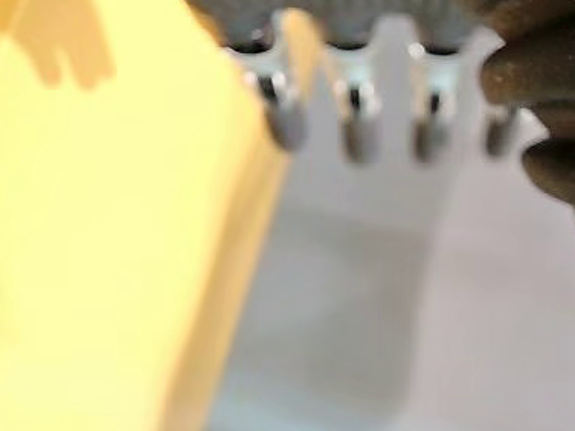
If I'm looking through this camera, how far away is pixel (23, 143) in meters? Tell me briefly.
Somewhere near 0.172 m.
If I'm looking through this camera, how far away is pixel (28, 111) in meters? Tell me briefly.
Somewhere near 0.171 m.
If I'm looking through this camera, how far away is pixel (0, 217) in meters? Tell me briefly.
Somewhere near 0.171 m.
